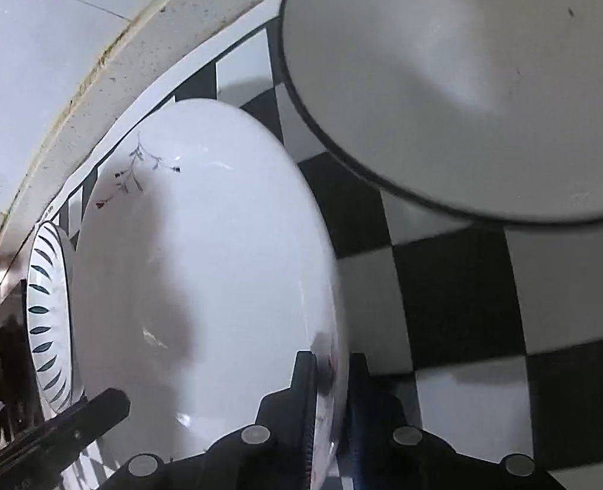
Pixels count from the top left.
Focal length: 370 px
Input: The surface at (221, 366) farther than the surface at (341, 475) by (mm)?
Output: 40 mm
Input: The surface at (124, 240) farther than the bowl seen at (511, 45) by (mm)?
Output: 105 mm
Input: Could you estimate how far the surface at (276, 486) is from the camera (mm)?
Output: 64 mm
